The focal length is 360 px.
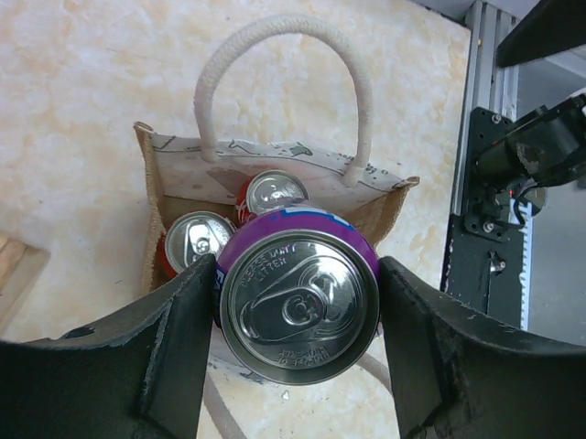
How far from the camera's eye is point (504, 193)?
49.9 centimetres

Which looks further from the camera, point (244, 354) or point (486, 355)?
point (244, 354)

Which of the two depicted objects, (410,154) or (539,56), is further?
(410,154)

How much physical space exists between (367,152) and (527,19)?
120mm

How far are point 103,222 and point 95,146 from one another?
0.085 m

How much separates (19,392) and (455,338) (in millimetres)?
72

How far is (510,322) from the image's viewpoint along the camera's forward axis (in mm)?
461

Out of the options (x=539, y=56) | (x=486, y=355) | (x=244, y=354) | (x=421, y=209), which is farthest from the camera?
(x=421, y=209)

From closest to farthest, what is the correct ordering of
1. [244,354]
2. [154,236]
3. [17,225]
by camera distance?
[244,354]
[154,236]
[17,225]

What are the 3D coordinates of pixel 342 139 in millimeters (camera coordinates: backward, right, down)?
(-466, 59, -105)

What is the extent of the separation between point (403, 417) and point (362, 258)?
4.9 centimetres

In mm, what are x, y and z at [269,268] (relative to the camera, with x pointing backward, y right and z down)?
(-117, -9, 16)

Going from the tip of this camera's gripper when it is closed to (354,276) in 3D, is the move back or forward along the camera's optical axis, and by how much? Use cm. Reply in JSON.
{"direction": "back", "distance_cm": 3.0}

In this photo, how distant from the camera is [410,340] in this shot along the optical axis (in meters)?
0.098

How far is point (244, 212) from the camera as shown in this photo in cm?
29.0

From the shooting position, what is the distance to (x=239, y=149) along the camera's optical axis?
10.65 inches

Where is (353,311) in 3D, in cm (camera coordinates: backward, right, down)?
(-12.0, 1.9, 3.1)

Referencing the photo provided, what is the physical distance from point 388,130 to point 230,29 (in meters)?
0.247

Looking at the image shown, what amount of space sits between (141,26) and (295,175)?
293 mm

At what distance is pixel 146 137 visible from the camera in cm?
23.9

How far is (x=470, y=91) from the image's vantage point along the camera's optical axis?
0.546m

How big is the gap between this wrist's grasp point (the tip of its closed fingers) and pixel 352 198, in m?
0.197

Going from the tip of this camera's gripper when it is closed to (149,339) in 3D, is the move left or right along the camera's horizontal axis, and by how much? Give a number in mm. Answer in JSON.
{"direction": "left", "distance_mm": 34}

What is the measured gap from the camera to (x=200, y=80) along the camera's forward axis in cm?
19.2

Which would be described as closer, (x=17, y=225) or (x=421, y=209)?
(x=17, y=225)

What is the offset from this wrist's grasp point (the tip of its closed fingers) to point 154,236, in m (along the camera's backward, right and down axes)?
(-0.092, -0.098, -0.008)

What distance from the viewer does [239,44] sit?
184 mm
